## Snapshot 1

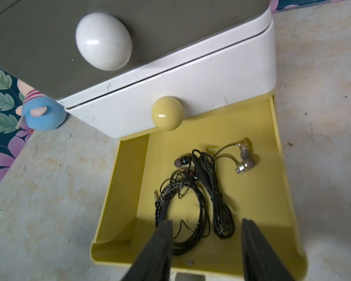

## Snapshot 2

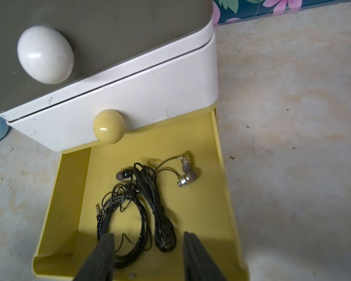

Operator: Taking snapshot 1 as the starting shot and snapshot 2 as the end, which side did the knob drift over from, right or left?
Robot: Right.
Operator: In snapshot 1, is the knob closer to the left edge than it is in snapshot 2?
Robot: No.
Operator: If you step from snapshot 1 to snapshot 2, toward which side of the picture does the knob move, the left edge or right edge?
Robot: Left edge.
